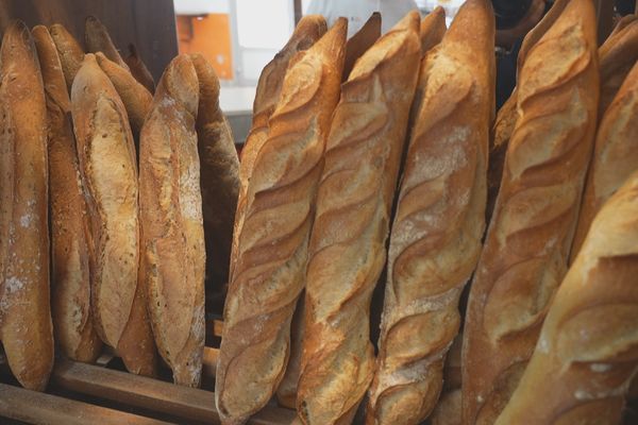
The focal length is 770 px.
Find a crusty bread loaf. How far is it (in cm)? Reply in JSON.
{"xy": [65, 217], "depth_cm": 111.1}
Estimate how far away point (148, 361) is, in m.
1.078
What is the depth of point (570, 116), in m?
0.844
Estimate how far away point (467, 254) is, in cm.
89.1
